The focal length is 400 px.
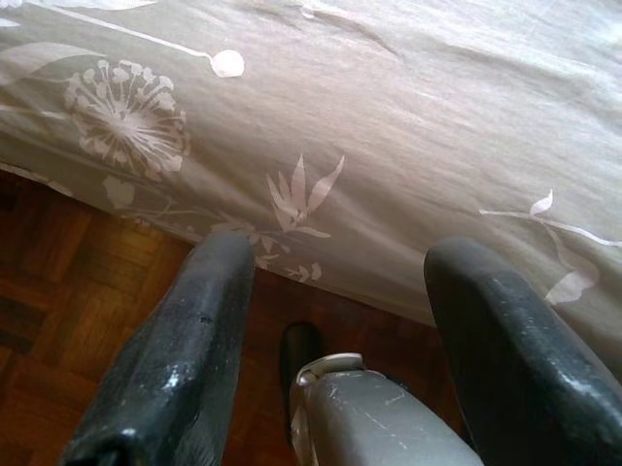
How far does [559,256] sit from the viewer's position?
26.4cm

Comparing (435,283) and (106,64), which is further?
(106,64)

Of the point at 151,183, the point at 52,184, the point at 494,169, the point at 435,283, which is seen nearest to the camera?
the point at 435,283

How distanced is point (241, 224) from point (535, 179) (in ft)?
0.71

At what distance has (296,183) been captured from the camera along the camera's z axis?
0.27 m

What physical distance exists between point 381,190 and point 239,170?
0.329ft

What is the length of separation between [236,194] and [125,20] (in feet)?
0.46

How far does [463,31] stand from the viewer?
0.890 ft

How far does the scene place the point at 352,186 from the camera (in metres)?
0.27

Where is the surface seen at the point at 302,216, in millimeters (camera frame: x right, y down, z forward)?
(-6, -13, 285)

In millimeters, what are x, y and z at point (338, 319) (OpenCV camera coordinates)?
(49, 150, 679)

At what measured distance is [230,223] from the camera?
0.32m

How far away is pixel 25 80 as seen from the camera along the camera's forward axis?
0.27 metres

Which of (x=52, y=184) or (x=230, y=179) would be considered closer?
(x=230, y=179)

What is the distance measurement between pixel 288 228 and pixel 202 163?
78 millimetres

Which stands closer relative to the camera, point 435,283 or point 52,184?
point 435,283

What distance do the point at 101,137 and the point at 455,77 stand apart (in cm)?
25.5

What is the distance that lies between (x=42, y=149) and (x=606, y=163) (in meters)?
0.42

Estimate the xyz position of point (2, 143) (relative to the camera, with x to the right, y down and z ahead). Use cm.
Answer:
(-24.5, -7.2, 30.9)

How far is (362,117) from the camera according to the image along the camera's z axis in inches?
10.39

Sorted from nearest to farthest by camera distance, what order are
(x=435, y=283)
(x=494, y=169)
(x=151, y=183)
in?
1. (x=435, y=283)
2. (x=494, y=169)
3. (x=151, y=183)

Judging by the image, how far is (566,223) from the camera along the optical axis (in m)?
0.26

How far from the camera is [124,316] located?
673mm
